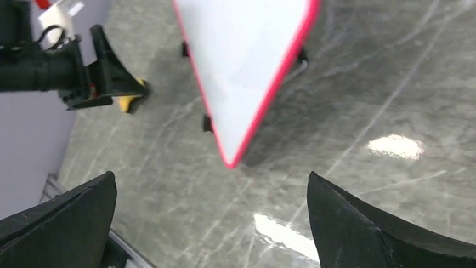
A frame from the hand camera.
distance camera to the board at <236, 48>:
14.0 in
the board at <236, 48> left/right from fingers:
Right: 0.8 in
